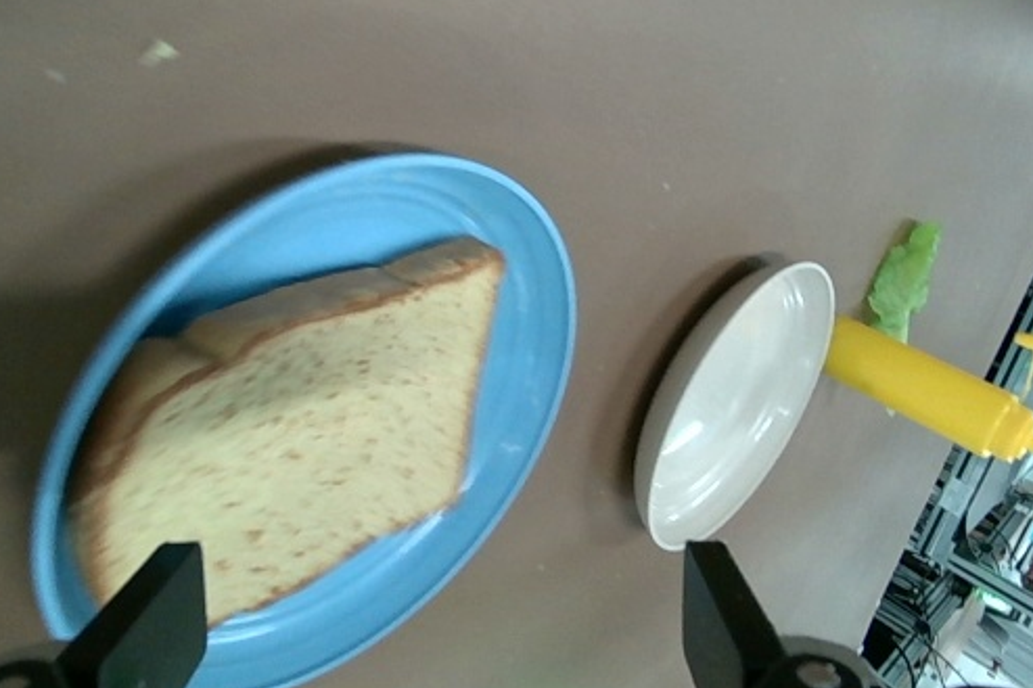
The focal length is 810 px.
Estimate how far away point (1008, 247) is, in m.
1.029
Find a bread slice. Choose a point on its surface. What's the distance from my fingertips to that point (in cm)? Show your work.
Where the fingertips would meet: at (447, 558), depth: about 16.4 cm
Bread slice: at (293, 431), depth: about 24.7 cm
Ahead = object depth - fingertip depth = 24.7 - 16.4 = 8.3 cm
Right of the fingertips: about -5.2 cm
Down from the fingertips: about -0.7 cm
Straight-line distance = sqrt(ahead^2 + right^2 + down^2) = sqrt(8.3^2 + (-5.2)^2 + (-0.7)^2) = 9.8 cm
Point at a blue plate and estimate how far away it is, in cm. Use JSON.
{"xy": [373, 210], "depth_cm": 25.9}
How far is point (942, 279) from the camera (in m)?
0.840
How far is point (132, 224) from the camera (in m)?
0.213
